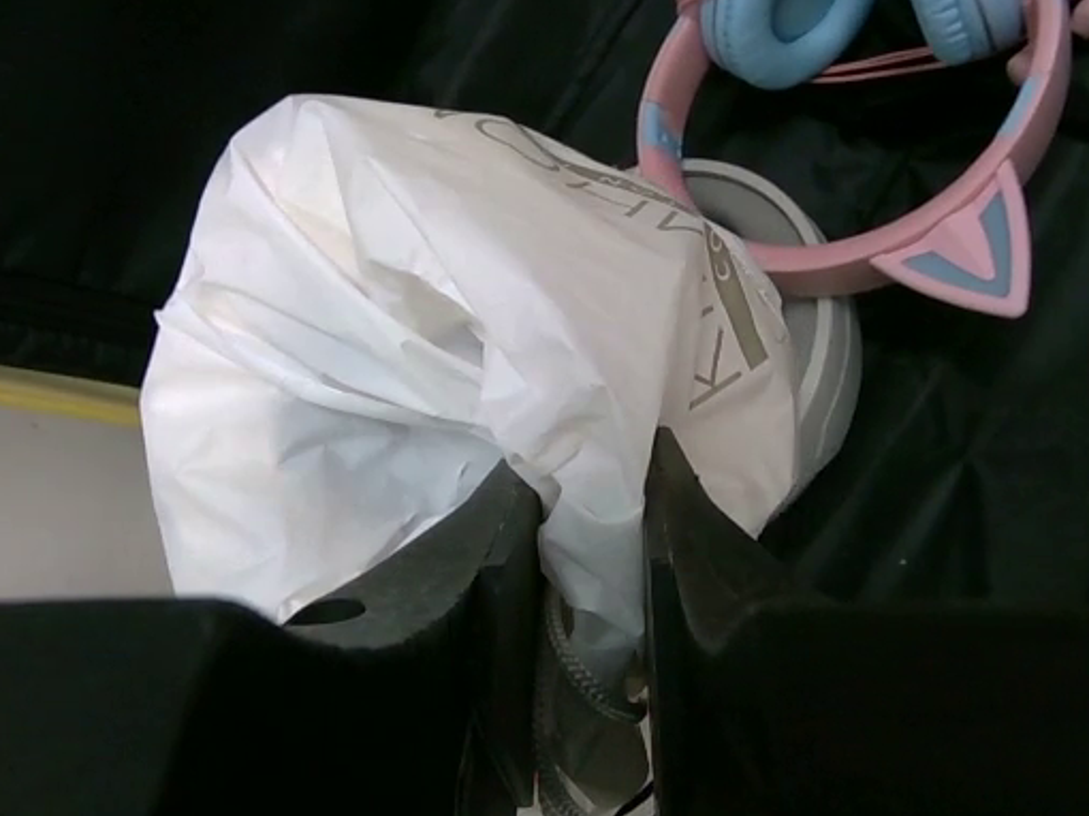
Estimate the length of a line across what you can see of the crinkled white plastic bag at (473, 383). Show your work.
Physical size: about 12.6 cm
Edges: (159, 331), (799, 437)
Size in pixels = sqrt((799 - 159)^2 + (437 - 331)^2) = 649 px
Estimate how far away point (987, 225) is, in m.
0.267
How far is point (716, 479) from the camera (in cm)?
15.7
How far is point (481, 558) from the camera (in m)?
0.088
